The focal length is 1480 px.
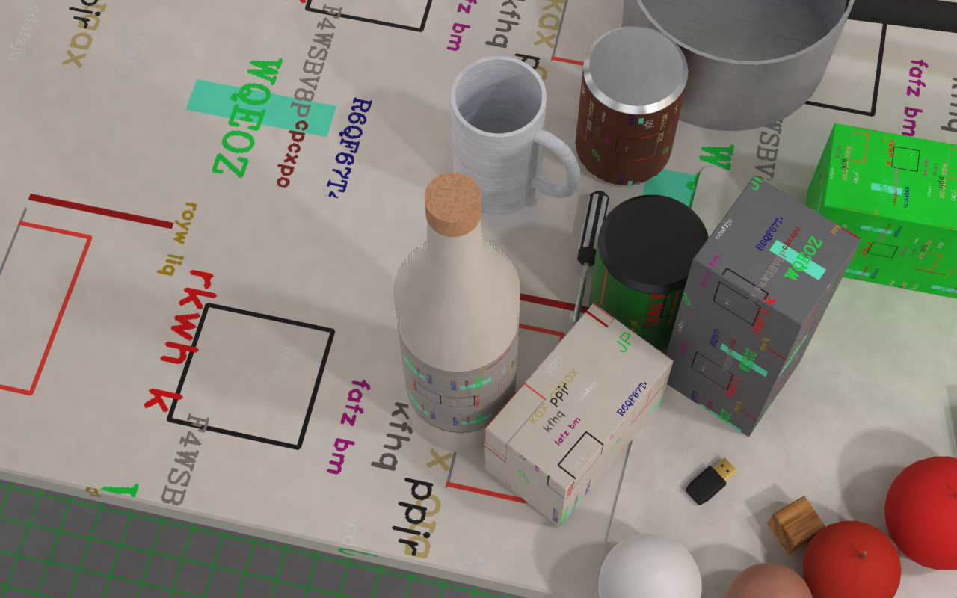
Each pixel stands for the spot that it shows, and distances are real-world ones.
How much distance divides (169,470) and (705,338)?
38.2 cm

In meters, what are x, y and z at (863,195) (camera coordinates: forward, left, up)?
(1.007, -0.262, 0.071)

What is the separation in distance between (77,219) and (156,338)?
0.393 ft

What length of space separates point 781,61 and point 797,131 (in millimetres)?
98

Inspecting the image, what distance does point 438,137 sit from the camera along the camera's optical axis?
45.05 inches

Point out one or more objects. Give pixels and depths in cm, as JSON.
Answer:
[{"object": "can", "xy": [646, 264], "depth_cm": 97.2}, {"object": "screwdriver", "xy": [589, 241], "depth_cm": 108.8}]

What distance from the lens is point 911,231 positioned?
39.75 inches

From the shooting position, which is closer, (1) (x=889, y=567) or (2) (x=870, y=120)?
(1) (x=889, y=567)

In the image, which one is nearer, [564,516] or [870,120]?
[564,516]

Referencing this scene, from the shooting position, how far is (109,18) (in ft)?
3.915

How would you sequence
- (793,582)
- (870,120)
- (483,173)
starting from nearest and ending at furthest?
(793,582) < (483,173) < (870,120)

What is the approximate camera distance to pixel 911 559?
97.4 cm

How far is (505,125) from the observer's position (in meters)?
1.119

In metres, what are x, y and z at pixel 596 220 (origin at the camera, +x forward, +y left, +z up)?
(1.095, -0.087, 0.058)

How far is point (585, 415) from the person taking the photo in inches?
37.59

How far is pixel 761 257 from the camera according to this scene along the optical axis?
88.0 cm

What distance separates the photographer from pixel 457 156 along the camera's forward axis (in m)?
1.073

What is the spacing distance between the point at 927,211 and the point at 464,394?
34.2 cm
